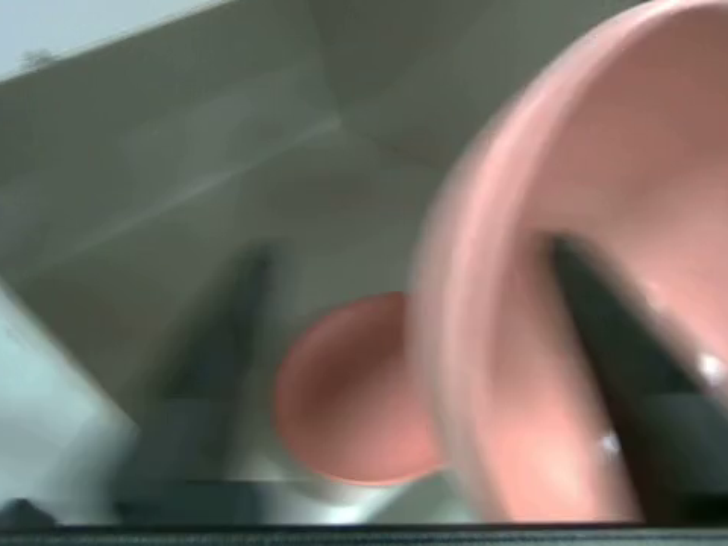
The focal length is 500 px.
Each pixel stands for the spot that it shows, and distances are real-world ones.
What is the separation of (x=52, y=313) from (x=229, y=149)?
30.7cm

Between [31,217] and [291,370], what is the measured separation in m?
0.408

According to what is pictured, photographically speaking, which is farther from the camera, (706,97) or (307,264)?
(307,264)

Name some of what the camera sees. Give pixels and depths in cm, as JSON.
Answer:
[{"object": "bowl", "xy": [539, 364], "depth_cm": 18.3}]

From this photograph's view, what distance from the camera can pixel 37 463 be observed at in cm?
17.3

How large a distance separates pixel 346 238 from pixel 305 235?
52 mm

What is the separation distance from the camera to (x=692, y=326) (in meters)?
0.185

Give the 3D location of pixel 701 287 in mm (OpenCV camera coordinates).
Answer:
(128, 5, 184)

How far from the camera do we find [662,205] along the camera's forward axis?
183 millimetres

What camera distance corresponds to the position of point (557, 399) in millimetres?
181

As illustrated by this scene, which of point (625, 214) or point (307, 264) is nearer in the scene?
point (625, 214)

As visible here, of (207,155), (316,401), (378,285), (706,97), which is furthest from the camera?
(207,155)

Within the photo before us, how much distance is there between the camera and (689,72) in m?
0.149

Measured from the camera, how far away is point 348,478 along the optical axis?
0.333 meters

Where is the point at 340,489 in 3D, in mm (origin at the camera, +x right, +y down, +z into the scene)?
(-16, 149, 338)

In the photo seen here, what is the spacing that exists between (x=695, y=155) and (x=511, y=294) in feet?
0.265

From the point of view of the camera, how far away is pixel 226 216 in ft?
2.116

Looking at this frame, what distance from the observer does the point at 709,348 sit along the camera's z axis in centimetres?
18.3
